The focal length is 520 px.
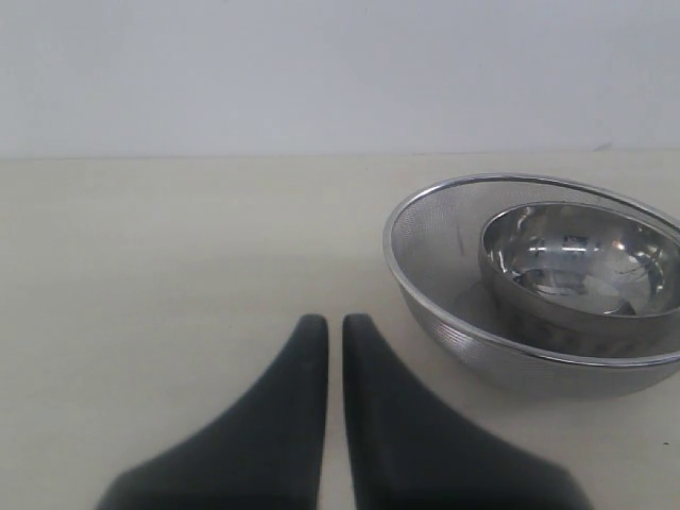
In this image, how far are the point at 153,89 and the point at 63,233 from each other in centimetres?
21.0

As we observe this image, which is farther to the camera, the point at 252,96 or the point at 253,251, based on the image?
the point at 252,96

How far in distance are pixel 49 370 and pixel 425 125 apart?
0.484 meters

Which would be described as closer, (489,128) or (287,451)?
(287,451)

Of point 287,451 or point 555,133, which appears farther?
point 555,133

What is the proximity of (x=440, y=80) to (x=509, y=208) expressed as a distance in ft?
0.931

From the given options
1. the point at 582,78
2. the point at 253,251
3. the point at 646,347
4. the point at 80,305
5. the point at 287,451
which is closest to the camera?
the point at 287,451

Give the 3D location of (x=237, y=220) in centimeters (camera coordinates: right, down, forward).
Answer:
(-10.2, -1.1, 53.2)

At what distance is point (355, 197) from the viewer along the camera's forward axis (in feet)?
1.887

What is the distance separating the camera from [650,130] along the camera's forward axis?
669 mm

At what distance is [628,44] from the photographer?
61.2 cm

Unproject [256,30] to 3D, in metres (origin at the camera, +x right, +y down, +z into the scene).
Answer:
(-0.092, -0.227, 0.594)

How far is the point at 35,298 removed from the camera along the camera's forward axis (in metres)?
0.428

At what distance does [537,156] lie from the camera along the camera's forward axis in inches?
26.19

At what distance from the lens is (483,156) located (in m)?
0.667

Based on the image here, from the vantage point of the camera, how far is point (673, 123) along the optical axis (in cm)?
66.4

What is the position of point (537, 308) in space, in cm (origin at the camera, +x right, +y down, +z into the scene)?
(12.0, 4.7, 31.7)

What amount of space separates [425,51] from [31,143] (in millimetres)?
497

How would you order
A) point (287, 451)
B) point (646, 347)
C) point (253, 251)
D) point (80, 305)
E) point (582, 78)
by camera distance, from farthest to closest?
point (582, 78) → point (253, 251) → point (80, 305) → point (646, 347) → point (287, 451)

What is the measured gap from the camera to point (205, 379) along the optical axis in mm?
352

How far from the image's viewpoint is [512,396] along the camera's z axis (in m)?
0.339

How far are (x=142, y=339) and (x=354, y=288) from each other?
0.167 metres

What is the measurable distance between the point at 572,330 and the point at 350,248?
0.729 ft
